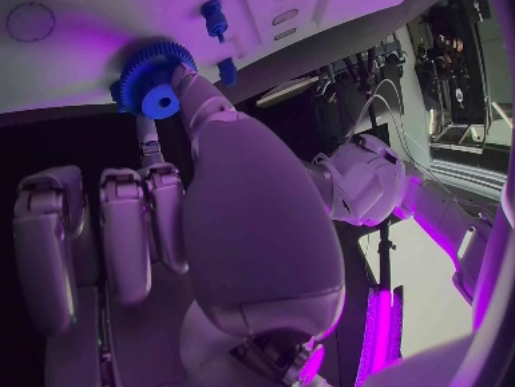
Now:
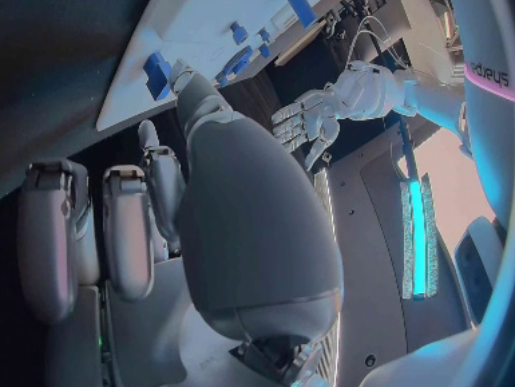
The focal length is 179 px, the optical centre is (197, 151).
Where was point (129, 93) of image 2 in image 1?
out of view
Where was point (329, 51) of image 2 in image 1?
[314, 112]
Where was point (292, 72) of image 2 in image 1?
[272, 121]
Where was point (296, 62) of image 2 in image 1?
[277, 110]
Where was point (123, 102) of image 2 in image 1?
out of view
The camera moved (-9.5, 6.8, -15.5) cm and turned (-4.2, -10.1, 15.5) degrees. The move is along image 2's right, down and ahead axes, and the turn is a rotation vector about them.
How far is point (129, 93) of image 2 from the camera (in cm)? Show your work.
Same point in image 1: out of view, so can't triangulate
Depth by eye ≈ 15.2 cm
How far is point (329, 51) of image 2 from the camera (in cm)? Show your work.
Same point in image 1: (314, 112)
Lens distortion: too large to triangulate
Depth by eye ≈ 187.1 cm
